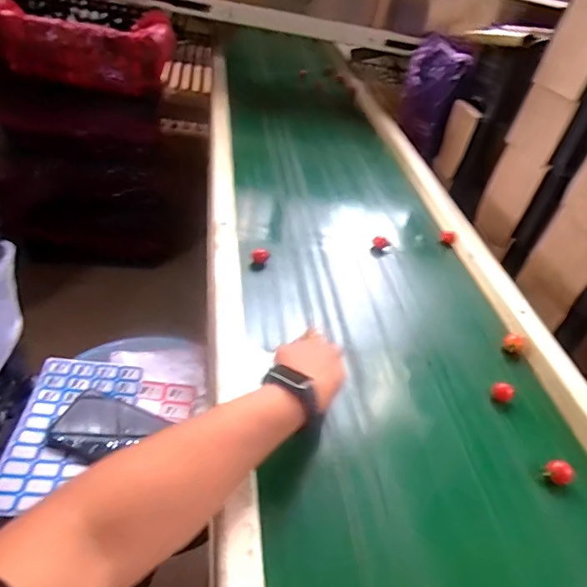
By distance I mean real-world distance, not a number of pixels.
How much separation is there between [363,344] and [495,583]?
11.61 inches

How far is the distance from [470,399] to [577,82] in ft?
1.968

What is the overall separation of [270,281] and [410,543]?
38.3 cm

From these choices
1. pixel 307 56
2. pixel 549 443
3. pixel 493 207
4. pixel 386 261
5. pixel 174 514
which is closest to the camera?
pixel 174 514

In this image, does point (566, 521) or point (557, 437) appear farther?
point (557, 437)

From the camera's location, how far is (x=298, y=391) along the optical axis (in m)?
0.433

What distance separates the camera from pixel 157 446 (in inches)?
13.66

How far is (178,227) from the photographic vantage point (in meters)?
1.495

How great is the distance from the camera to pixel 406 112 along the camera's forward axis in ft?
4.398

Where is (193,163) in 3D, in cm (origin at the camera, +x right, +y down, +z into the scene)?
(-30.1, -39.1, 144.8)

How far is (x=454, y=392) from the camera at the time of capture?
0.600 m

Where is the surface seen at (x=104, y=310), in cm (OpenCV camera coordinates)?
(-53.6, 4.9, 137.2)

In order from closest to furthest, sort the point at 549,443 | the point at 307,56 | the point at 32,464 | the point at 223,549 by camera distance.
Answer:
the point at 223,549 < the point at 32,464 < the point at 549,443 < the point at 307,56

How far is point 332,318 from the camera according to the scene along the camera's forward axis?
65.4cm

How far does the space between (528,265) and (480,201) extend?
21.0cm

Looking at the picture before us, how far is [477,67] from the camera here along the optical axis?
108.7cm

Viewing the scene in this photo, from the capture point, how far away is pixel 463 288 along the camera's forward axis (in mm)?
770

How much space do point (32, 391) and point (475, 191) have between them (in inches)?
37.37

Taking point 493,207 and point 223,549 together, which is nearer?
point 223,549

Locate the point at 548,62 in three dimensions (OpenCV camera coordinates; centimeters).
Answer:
(46.1, -41.9, 87.5)

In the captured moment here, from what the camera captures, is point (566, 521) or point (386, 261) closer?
point (566, 521)

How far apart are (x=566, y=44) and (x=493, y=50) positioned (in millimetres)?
223

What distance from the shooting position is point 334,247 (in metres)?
0.780
